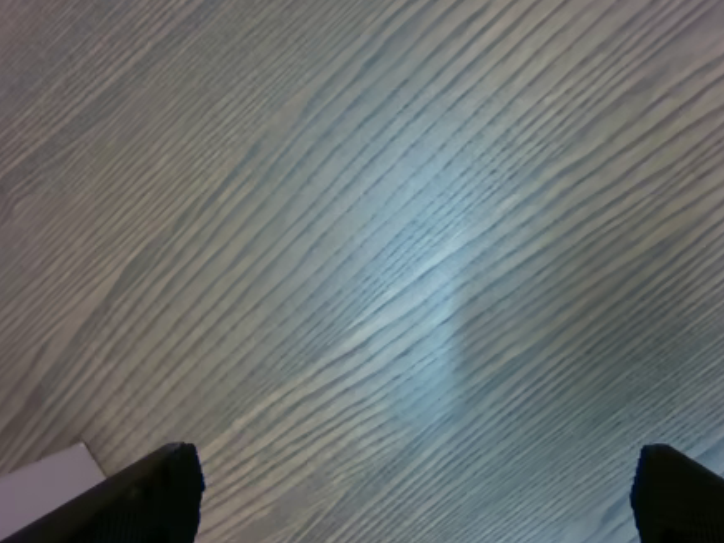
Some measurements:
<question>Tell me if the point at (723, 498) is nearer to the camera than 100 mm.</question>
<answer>Yes.</answer>
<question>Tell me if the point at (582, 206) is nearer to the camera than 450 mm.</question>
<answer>Yes.</answer>
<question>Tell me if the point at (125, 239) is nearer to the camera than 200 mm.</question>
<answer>No.</answer>
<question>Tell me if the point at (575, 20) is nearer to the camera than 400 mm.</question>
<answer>Yes.</answer>
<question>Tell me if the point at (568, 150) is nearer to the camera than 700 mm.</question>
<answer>Yes.</answer>
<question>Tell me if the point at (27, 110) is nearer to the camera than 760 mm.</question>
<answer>Yes.</answer>
